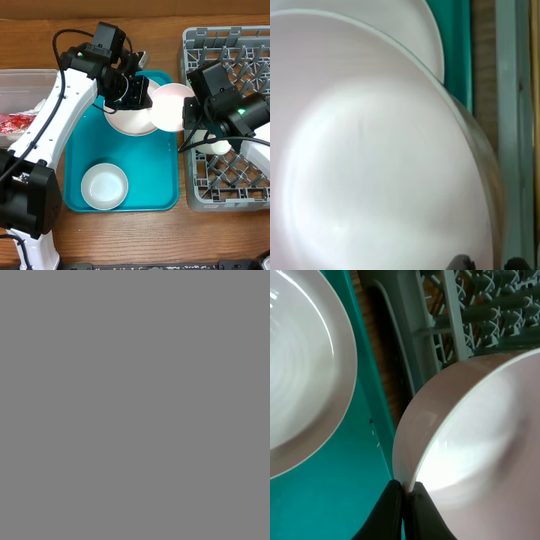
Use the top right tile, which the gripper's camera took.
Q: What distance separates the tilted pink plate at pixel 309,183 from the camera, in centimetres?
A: Estimated at 15.8 centimetres.
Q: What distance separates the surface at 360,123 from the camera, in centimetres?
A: Estimated at 14.5 centimetres.
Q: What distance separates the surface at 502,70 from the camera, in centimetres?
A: Estimated at 17.4 centimetres.
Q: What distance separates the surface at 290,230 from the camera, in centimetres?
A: Estimated at 16.1 centimetres.
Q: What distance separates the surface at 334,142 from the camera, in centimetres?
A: Estimated at 15.1 centimetres.
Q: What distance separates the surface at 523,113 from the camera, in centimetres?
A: Estimated at 19.1 centimetres.
